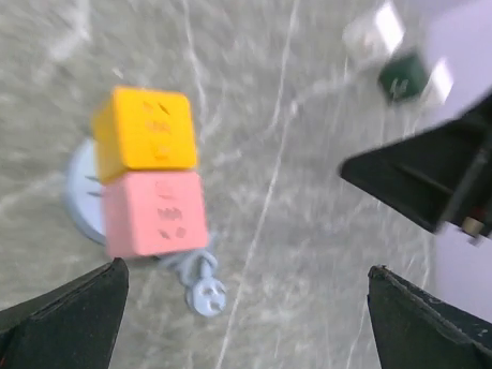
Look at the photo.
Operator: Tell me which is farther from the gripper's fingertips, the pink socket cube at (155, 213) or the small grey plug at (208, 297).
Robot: The small grey plug
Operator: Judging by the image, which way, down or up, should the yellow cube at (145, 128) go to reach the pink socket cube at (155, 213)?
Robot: Down
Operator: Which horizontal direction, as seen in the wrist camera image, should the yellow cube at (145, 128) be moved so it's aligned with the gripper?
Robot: Right
